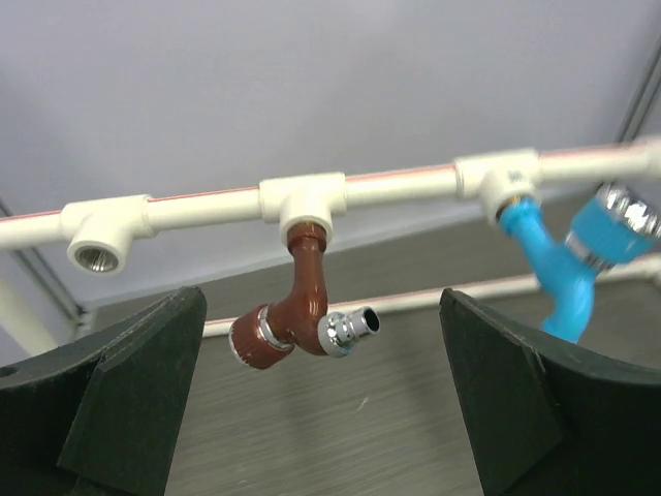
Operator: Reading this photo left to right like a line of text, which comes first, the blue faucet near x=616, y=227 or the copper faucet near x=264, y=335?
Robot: The copper faucet
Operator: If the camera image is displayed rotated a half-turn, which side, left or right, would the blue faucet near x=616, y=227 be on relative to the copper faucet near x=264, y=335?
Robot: Left
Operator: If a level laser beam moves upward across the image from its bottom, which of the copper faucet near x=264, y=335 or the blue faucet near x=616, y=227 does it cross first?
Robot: The copper faucet
